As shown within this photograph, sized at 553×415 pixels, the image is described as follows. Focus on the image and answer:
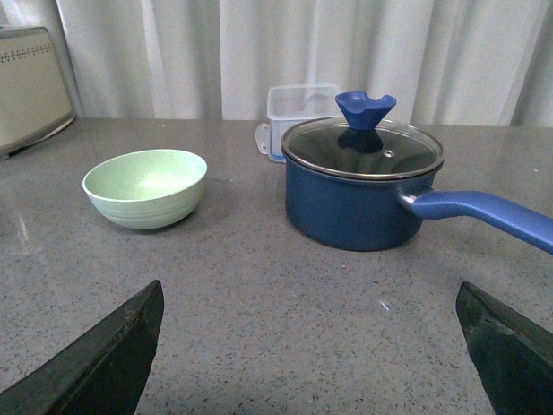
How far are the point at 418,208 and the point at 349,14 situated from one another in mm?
477

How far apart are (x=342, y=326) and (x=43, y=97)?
66.9cm

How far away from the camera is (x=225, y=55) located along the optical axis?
69.1 cm

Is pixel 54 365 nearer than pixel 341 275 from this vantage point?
Yes

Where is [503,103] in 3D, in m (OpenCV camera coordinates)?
(0.450, -0.207, 0.707)

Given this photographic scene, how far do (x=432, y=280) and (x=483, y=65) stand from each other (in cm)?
54.1

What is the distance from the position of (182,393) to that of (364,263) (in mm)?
200

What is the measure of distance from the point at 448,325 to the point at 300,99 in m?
0.551

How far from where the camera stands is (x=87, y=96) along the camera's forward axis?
29.33 inches

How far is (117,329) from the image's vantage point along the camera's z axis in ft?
0.252

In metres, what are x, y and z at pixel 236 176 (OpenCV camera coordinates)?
(-0.059, -0.046, 0.521)

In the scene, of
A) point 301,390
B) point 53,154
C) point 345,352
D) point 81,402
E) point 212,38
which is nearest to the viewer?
point 81,402

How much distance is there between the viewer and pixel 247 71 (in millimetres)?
706

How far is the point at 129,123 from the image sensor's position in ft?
2.401

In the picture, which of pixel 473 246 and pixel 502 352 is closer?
pixel 502 352

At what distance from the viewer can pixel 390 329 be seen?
11.04 inches

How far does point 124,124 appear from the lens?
72.6cm

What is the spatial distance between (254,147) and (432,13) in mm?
401

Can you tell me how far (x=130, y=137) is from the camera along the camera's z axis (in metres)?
0.661

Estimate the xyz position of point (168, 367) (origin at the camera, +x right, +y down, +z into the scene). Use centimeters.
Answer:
(-7.7, 11.4, 25.1)

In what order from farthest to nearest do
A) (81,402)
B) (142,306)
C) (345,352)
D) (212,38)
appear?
(212,38), (345,352), (142,306), (81,402)

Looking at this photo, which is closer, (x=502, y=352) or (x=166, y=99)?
(x=502, y=352)

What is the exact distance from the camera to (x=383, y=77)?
0.695 m
